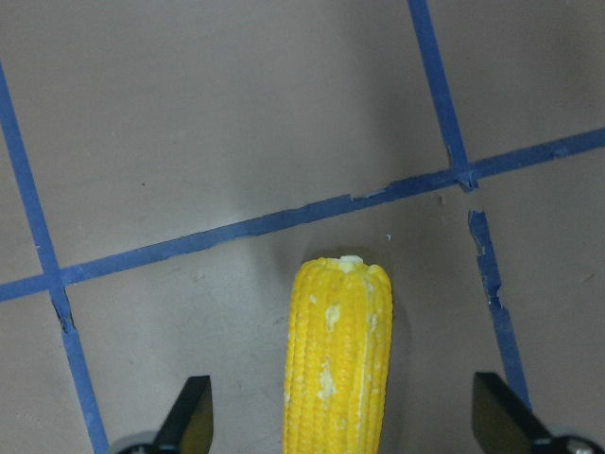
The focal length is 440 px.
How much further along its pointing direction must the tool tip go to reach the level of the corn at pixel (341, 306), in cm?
about 4.1 centimeters
